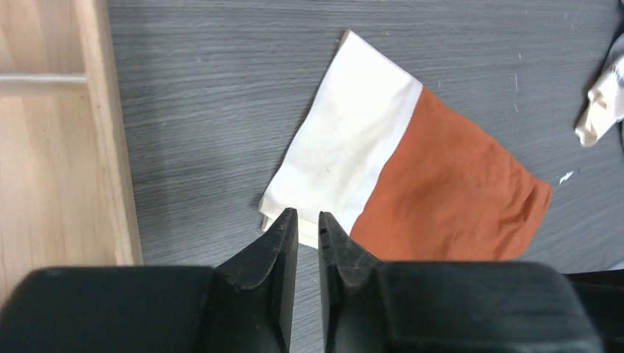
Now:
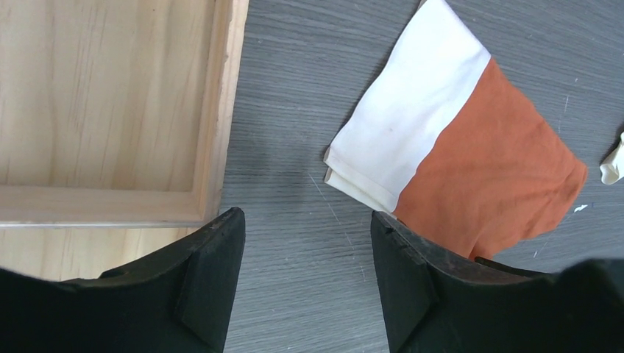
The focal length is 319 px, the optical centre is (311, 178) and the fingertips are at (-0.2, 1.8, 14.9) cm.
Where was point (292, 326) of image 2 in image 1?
out of view
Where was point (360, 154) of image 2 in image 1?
[297, 199]
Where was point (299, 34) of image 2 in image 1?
[202, 104]
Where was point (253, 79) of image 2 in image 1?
[167, 159]
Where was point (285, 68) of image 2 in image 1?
[196, 140]
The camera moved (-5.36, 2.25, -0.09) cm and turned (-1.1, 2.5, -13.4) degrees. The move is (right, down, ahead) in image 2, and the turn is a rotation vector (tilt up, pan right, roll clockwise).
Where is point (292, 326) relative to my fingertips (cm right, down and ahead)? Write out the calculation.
In image 1: out of view, so can't triangulate
Depth ≈ 23.6 cm
Right of the camera = (x - centre x) × depth / focal length = (292 - 311) × 23.6 / 319 = -1.4 cm
Down from the camera = (y - centre y) × depth / focal length = (326 - 178) × 23.6 / 319 = 10.9 cm
From the fingertips = (right, down, depth) - fingertips = (-1.4, 10.9, 23.6) - (-0.2, 1.8, 14.9) = (-1.2, 9.1, 8.7) cm
Between the fingers? no
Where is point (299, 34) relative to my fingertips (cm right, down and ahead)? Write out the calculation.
In image 1: (202, 104)
Lens distortion: small
Without the rotation = (202, 104) rotated by (1.1, -2.5, 13.4) degrees = (207, 71)
Shift in x = 207 - 299 = -92 px
Pixels from centre = 207 - 311 = -104 px
Depth = (focal length × move right - pixels from centre × move ahead) / shift = (319 × (-5.36) - (-104) × (-0.09)) / (-92) = (-1709.84 - 9.36) / (-92) = -1719.2 / (-92) = 18.7 cm
Right of the camera = (x - centre x) × depth / focal length = (299 - 311) × 18.7 / 319 = -0.7 cm
Down from the camera = (y - centre y) × depth / focal length = (34 - 178) × 18.7 / 319 = -8.4 cm
From the fingertips = (right, down, depth) - fingertips = (-0.7, -8.4, 18.7) - (-0.2, 1.8, 14.9) = (-0.5, -10.2, 3.8) cm
Between the fingers? no
